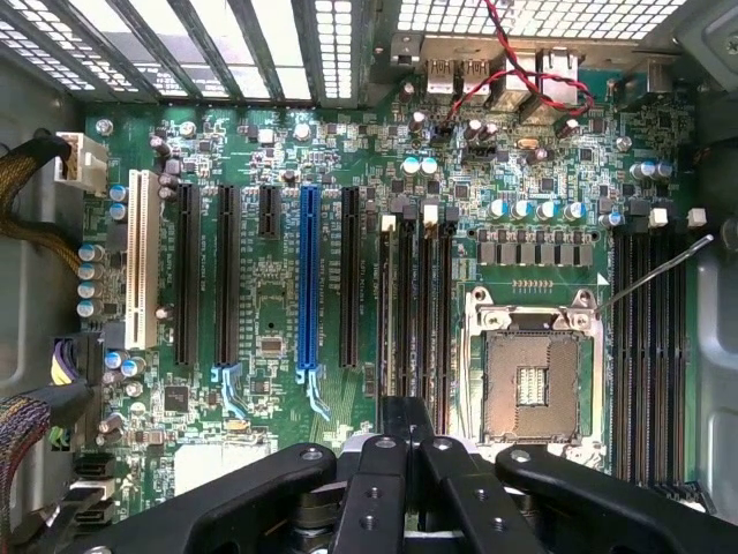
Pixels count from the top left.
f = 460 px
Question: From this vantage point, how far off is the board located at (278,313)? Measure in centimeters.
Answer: It's about 23.3 cm away.

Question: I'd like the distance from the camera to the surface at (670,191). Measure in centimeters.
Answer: Looks like 24.2 cm.

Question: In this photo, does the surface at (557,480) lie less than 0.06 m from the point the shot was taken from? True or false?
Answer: false

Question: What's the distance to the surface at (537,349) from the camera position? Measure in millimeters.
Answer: The surface at (537,349) sits about 236 mm away.

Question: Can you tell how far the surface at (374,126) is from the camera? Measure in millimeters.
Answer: Roughly 236 mm.

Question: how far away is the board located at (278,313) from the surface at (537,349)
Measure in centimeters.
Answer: Best guess: 13.6 cm.

